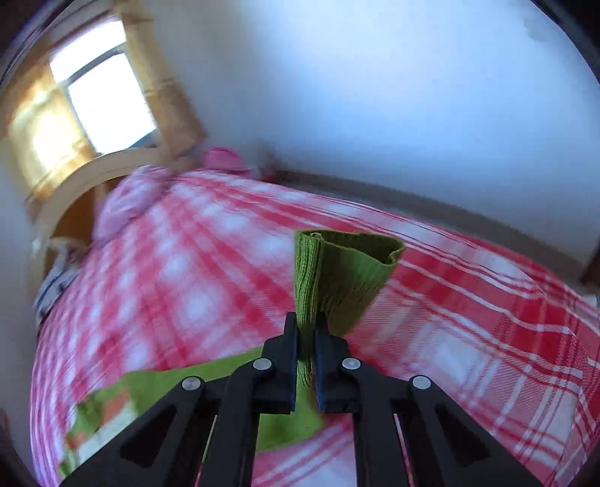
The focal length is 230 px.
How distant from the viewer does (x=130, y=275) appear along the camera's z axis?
54.6cm

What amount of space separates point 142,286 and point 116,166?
4.113 feet

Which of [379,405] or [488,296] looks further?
[488,296]

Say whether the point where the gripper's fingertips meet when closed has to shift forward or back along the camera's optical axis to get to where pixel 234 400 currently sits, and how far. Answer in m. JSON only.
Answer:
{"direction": "back", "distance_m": 0.074}

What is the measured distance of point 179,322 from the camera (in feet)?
1.14

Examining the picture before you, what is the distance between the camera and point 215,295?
1.205 feet

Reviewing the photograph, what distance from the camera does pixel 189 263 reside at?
468mm

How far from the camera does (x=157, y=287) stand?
0.45 m

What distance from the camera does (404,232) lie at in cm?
35.3

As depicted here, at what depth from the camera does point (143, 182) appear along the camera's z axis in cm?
100.1

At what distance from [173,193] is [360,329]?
1.17m

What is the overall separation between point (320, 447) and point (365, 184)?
1.46m

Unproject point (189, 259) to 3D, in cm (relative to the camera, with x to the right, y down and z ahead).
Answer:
(-25.7, 0.5, 48.1)

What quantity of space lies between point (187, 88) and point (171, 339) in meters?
1.82

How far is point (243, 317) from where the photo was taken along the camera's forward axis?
0.32 metres

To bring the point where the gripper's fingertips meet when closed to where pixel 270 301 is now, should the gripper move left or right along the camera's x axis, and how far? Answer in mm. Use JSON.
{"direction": "left", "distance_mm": 45}

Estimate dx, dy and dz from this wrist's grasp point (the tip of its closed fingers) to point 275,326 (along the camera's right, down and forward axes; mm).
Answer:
(-36, 53, 160)

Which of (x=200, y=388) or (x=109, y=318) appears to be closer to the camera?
(x=200, y=388)

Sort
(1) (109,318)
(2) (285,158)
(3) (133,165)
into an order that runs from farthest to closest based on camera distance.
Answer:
(2) (285,158) > (3) (133,165) > (1) (109,318)

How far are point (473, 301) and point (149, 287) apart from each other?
0.62 m

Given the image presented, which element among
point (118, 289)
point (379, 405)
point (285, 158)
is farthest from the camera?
point (285, 158)

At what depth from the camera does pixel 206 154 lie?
4.720 ft

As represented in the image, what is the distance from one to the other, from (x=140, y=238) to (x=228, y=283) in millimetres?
637

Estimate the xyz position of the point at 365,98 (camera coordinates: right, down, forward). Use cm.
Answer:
(32.8, -82.6, 95.6)

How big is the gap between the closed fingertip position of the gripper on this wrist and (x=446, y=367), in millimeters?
168

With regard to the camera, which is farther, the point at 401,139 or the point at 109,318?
the point at 401,139

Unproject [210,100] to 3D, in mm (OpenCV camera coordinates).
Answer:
(-725, -1242, 1409)
